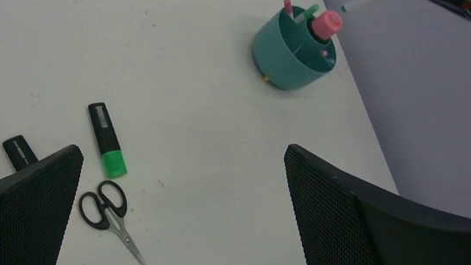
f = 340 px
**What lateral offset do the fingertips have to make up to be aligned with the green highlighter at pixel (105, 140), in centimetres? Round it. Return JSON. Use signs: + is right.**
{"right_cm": -11}

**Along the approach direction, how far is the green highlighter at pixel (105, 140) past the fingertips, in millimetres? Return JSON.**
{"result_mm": 189}

